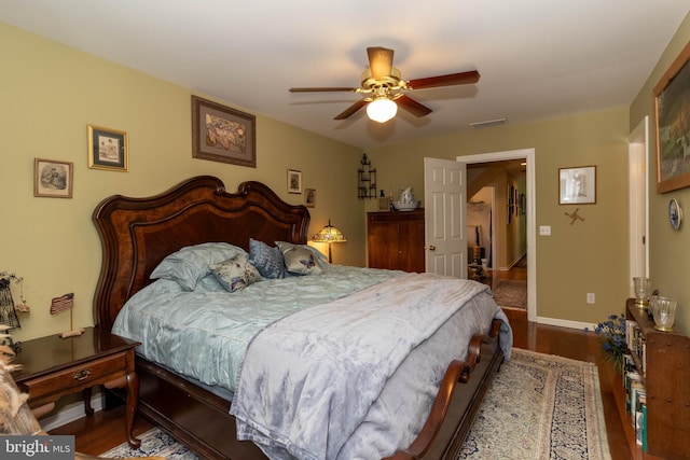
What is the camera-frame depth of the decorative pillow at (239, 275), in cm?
258.2
